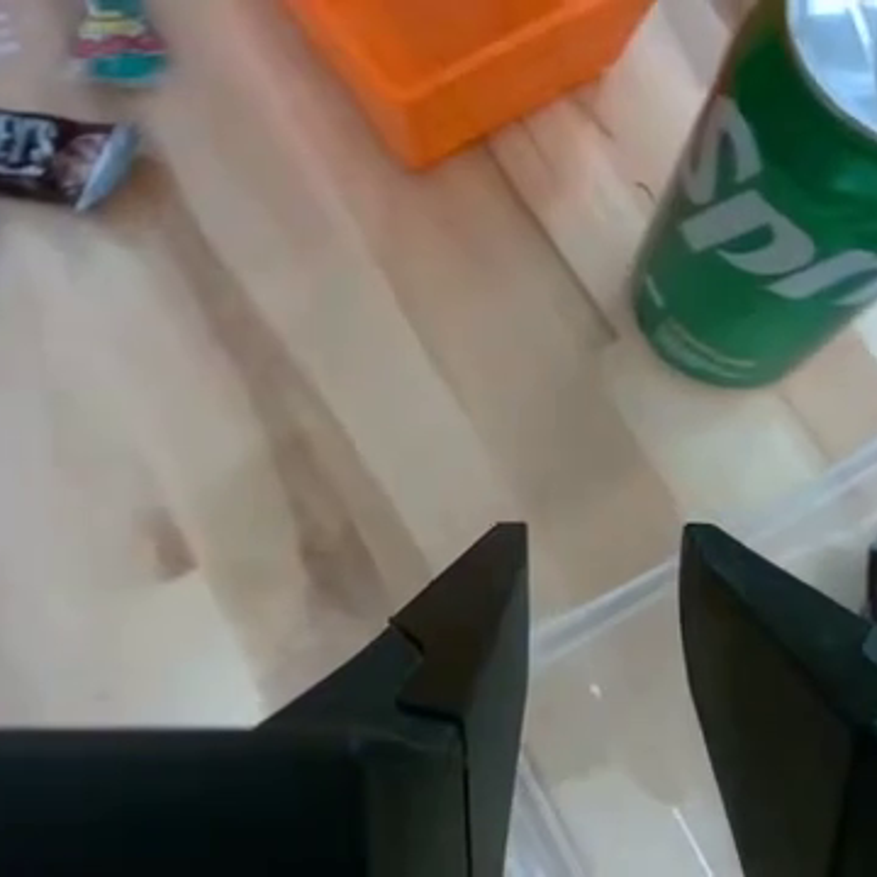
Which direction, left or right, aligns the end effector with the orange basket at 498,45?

left

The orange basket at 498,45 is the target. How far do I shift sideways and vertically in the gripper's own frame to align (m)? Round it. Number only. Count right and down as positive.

[-0.02, -0.08]

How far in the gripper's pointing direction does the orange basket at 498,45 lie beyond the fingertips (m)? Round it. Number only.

0.15

